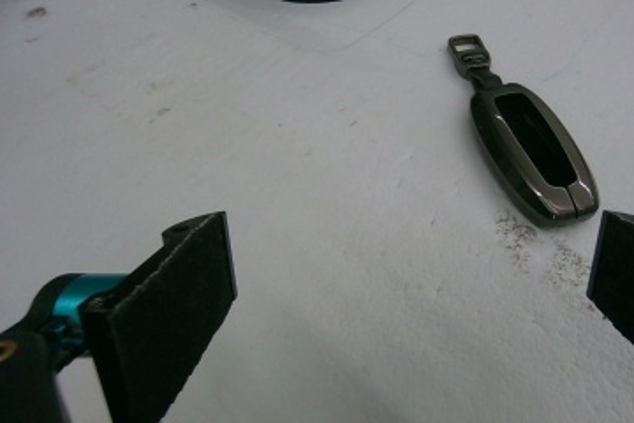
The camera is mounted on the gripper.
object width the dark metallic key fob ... 3.9 centimetres
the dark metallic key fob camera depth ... 17.5 centimetres
